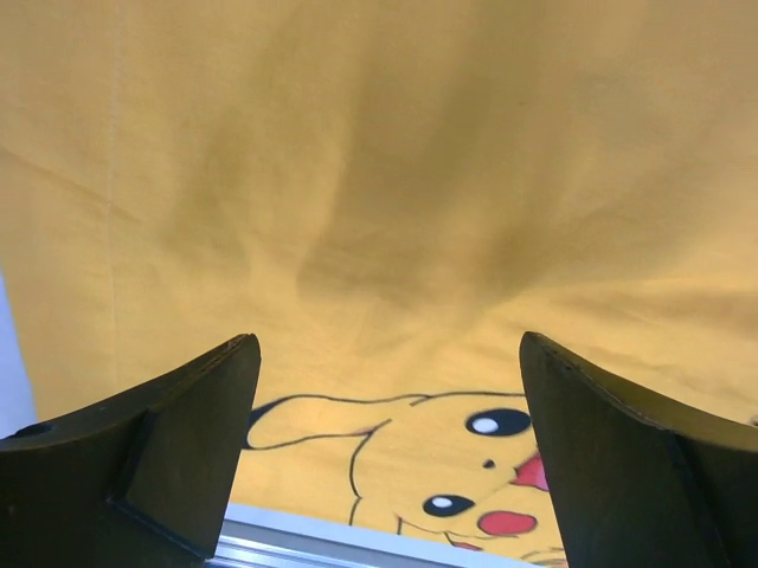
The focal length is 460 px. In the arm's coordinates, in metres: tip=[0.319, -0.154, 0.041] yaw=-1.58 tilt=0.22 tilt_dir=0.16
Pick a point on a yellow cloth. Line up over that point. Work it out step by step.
Yellow cloth: pixel (379, 213)
Spot straight below the gripper: (390, 299)
Error right in the picture ≈ -0.003 m
Error up in the picture ≈ 0.036 m
Picture right, in the arm's axes = (cos(yaw), sin(yaw)) = (cos(-1.58), sin(-1.58)) = (-0.009, -1.000)
Picture up, in the arm's axes = (-sin(yaw), cos(yaw)) = (1.000, -0.009)
Move = error right × picture right + error up × picture up = -0.003 × (-0.009, -1.000) + 0.036 × (1.000, -0.009) = (0.036, 0.003) m
Goal = tip + move = (0.319, -0.154) + (0.036, 0.003) = (0.355, -0.151) m
Length of the move = √(0.036² + 0.003²) = 0.036 m
Lined up already (within 0.02 m)? 0.036 ≥ 0.02, so no
